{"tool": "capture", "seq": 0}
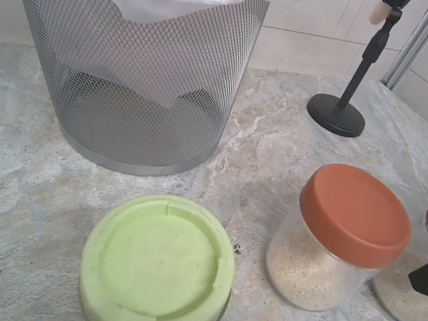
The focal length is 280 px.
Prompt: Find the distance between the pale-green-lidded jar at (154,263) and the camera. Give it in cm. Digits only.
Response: 14.5

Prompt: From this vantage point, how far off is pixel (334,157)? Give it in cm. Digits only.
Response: 42.4

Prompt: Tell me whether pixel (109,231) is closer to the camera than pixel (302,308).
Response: Yes.

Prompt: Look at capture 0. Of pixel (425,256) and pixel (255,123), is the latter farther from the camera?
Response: Yes.

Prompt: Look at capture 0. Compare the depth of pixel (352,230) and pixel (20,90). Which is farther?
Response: pixel (20,90)

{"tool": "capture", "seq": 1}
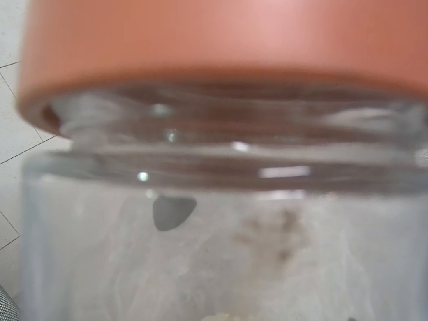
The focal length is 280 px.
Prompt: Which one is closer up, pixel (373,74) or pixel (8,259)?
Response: pixel (373,74)

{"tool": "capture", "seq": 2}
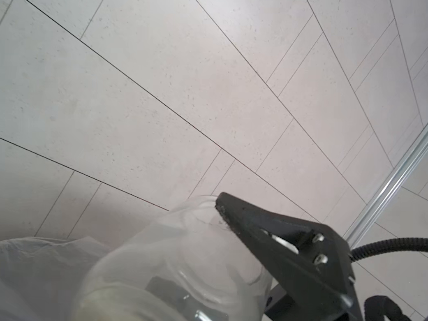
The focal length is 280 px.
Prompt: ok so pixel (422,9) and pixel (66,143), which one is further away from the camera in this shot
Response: pixel (422,9)

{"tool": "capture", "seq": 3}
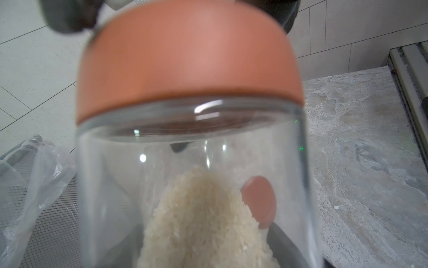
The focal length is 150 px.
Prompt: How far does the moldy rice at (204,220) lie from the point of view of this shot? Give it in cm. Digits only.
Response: 5.9

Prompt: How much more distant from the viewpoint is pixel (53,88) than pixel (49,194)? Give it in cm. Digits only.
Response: 23.6

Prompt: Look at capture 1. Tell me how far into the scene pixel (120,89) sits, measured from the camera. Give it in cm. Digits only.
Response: 6.3

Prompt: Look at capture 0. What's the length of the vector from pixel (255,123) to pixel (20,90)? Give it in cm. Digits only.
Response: 32.0

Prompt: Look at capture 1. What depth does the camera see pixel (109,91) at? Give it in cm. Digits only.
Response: 6.6

